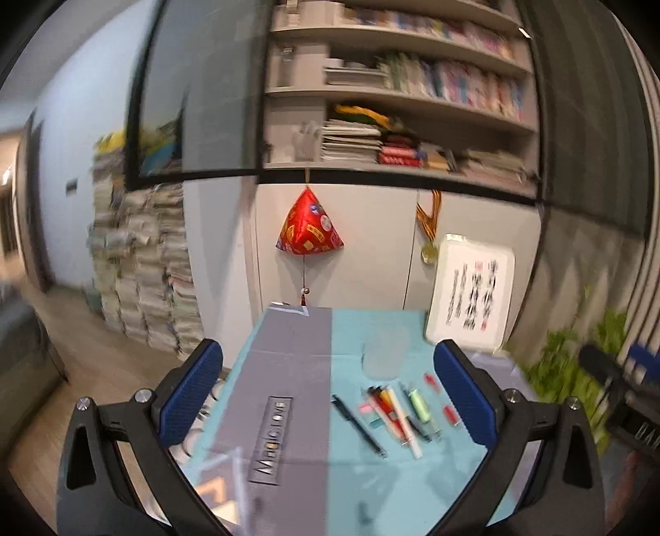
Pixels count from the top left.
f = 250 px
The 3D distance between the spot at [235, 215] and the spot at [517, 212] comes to 38 in.
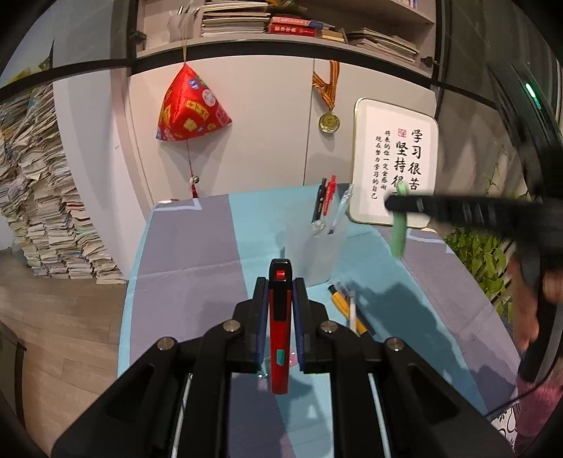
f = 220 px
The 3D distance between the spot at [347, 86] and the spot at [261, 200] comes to 18 in.
